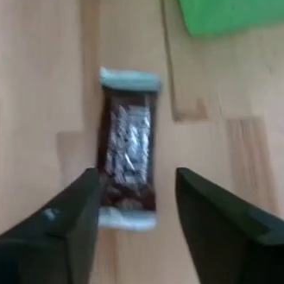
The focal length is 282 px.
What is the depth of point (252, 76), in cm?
14.0
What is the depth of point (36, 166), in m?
0.137
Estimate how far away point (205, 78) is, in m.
0.141
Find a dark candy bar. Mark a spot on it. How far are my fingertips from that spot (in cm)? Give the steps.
Where the fingertips would meet: pixel (145, 184), depth ~ 10.9 cm
Dark candy bar: pixel (127, 163), depth ~ 12.9 cm
Forward = object depth - fingertip depth = 12.9 - 10.9 = 2.0 cm
Right of the fingertips ~ -0.6 cm
Down from the fingertips ~ -0.6 cm
Straight-line distance = sqrt(forward**2 + right**2 + down**2) = sqrt(2.0**2 + (-0.6)**2 + (-0.6)**2) = 2.2 cm
